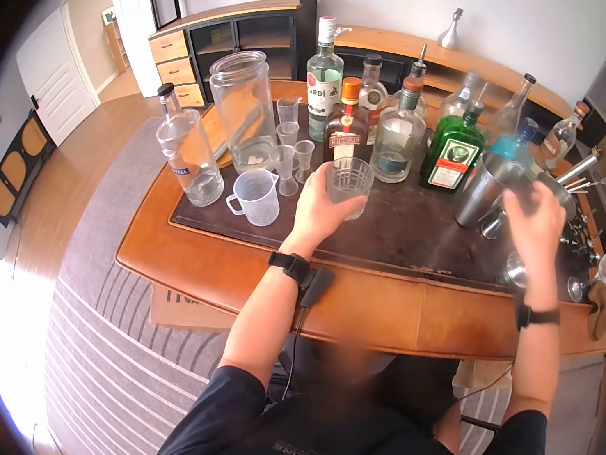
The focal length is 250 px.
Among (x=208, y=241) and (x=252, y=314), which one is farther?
(x=208, y=241)

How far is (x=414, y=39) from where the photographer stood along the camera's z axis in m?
1.198

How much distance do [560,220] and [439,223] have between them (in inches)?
10.52

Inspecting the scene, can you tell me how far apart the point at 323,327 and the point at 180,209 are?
0.401 m

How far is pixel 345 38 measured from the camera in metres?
1.125

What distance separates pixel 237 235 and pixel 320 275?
0.199 metres

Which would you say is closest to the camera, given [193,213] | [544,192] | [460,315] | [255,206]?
[544,192]

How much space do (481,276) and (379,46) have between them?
1.249 m

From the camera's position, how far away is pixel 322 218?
0.381 m

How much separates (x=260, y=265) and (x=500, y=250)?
1.645 ft

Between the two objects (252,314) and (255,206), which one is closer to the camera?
(252,314)

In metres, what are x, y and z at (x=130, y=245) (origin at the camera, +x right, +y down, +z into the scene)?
(-0.410, 0.036, 0.489)

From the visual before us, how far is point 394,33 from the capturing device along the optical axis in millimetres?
1271

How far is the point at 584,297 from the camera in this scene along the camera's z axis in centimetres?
32.2

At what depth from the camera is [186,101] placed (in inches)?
74.03

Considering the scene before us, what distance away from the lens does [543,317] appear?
8.26 inches

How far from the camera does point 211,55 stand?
1.422 meters

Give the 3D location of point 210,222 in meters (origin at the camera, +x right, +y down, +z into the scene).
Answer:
(-0.199, -0.012, 0.514)

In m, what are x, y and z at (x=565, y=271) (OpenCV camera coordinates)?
(0.629, 0.107, 0.354)

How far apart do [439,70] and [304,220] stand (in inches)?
61.70

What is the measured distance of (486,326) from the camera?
0.345 m

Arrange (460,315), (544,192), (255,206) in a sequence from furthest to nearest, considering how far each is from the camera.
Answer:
(255,206) → (460,315) → (544,192)
